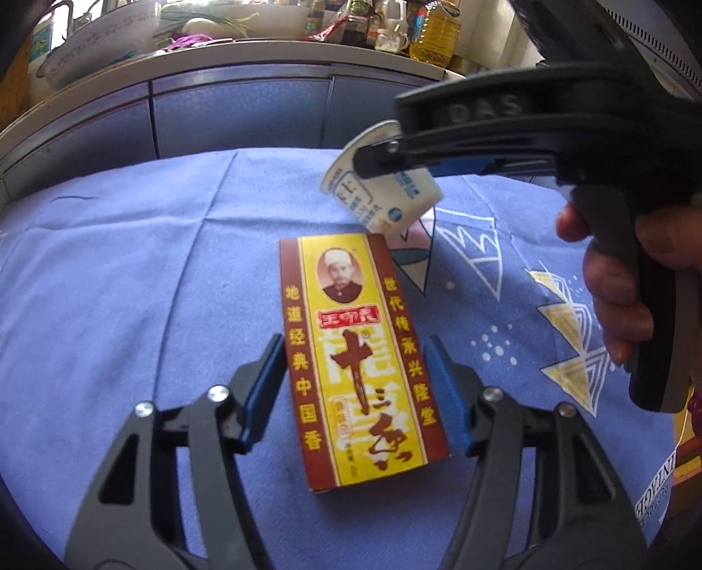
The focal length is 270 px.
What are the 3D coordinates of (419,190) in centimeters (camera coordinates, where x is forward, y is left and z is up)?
(15.3, -3.9, 5.2)

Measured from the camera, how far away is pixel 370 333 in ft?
0.378

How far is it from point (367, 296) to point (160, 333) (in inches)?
4.54

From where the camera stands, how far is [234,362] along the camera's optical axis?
12.1 centimetres

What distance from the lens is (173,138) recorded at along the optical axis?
1.222 feet

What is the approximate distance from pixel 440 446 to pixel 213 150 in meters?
0.578

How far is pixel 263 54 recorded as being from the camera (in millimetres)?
353

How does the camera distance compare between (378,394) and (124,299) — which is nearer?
(378,394)

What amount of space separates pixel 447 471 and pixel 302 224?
18.3 cm

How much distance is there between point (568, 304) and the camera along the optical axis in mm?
172

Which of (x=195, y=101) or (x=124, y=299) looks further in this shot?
(x=195, y=101)

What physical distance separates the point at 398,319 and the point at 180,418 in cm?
9.8

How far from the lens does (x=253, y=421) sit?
70 millimetres

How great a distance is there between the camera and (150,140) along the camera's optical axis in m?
0.341

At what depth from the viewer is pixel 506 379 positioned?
0.465ft

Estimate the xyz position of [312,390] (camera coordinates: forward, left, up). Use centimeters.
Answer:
(9.7, 1.6, -4.4)

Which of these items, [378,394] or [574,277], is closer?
[378,394]
